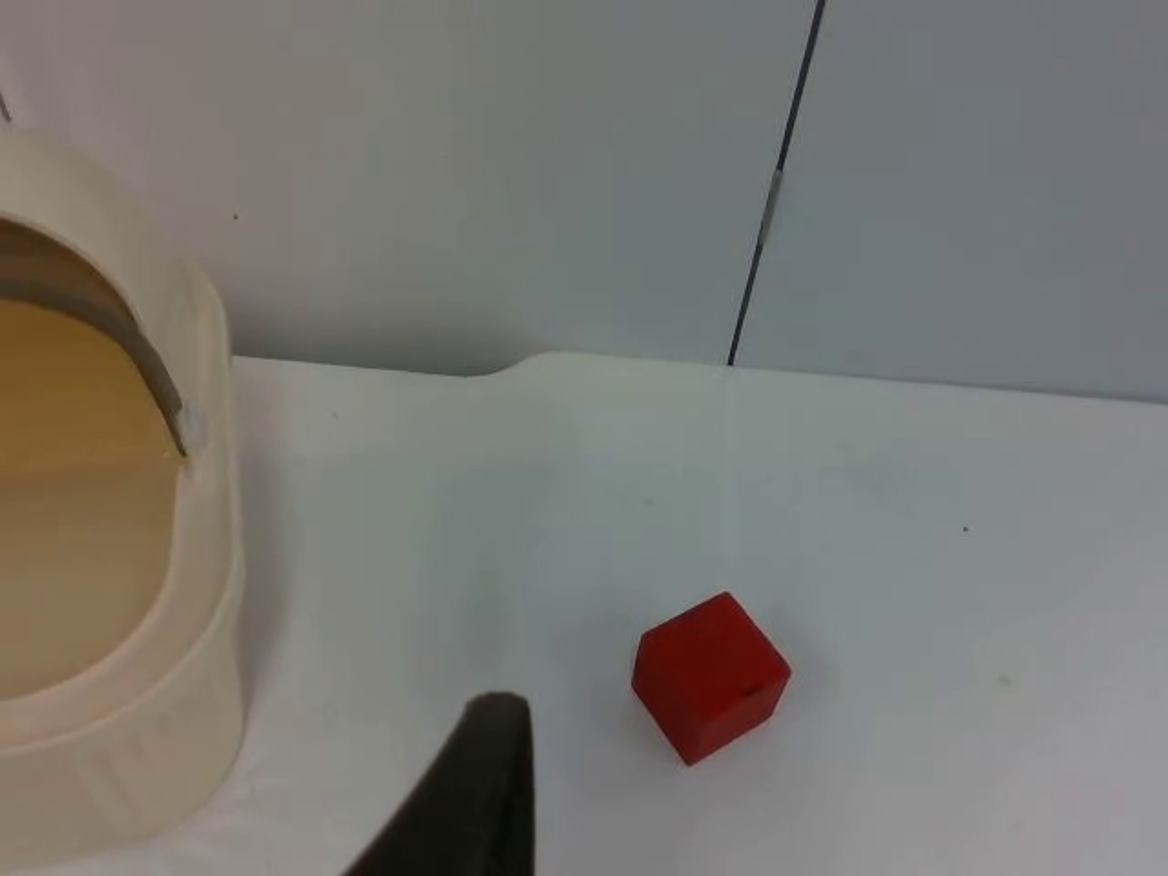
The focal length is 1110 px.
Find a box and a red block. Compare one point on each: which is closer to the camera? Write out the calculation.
Box: at (110, 604), depth ~ 55.2 cm
Red block: at (712, 677), depth ~ 49.9 cm
Comparison: 49.9 < 55.2
Closer to the camera: red block
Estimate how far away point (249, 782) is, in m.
0.506
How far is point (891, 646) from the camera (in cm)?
57.7
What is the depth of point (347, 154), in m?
0.591
